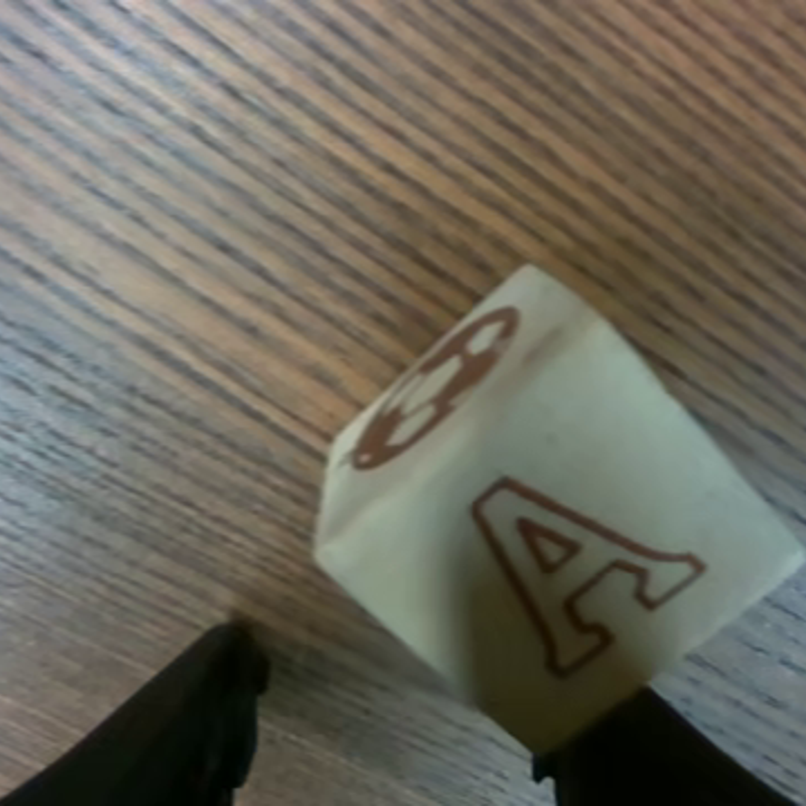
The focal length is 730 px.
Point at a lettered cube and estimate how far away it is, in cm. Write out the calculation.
Position in the image: (547, 533)
Edge pixels: (407, 644), (675, 403)
Size in the image = √((675 - 407)² + (644 - 403)²) = 360 px
Actual size ≈ 2.9 cm
Distance = focal length · actual size / size in the image = 730 · 2.9 / 360 = 5.9 cm
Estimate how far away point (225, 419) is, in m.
0.088
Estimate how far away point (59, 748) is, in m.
0.103
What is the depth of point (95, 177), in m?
0.080
